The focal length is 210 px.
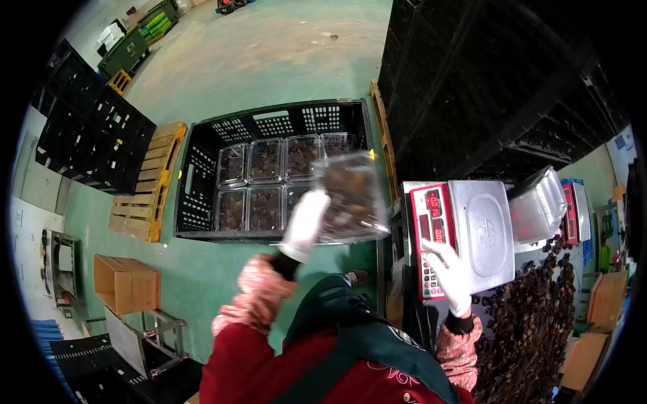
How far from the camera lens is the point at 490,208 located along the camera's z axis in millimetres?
426

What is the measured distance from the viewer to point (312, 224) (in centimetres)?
37.2

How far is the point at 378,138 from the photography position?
145.1 centimetres

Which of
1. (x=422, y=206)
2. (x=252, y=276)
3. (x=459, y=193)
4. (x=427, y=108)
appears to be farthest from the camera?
(x=427, y=108)

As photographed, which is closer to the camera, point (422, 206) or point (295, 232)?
point (295, 232)

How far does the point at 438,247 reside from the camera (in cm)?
33.8

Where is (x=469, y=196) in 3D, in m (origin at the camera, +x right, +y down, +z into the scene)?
(0.365, -0.036, 0.434)

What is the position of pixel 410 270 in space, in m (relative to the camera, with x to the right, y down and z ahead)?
(0.229, 0.164, 0.519)

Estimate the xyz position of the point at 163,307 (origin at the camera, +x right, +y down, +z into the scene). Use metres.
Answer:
(-1.482, 0.878, 1.271)

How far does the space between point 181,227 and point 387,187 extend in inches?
47.57

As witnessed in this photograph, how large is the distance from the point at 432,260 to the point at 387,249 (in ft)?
2.631

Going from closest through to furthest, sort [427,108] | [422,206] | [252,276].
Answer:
[252,276]
[422,206]
[427,108]

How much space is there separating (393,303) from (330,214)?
0.856 metres

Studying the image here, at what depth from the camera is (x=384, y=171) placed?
53.92 inches

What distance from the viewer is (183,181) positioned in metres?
0.526

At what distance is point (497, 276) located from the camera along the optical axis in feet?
1.258

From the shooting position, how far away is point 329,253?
50.97 inches

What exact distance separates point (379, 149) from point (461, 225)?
3.703 feet

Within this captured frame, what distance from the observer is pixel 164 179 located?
1412 millimetres

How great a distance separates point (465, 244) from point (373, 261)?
2.928 ft

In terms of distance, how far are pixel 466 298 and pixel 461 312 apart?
2.7 cm

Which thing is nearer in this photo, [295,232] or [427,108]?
[295,232]

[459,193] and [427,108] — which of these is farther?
[427,108]
